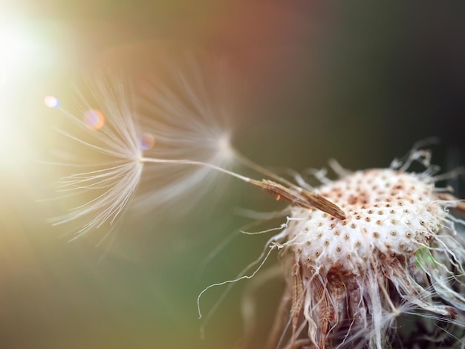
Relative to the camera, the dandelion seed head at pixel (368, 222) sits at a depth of 3 centimeters.
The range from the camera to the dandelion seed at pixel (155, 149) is 5 centimeters.
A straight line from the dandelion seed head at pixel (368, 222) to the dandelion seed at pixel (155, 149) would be 2 centimeters long.
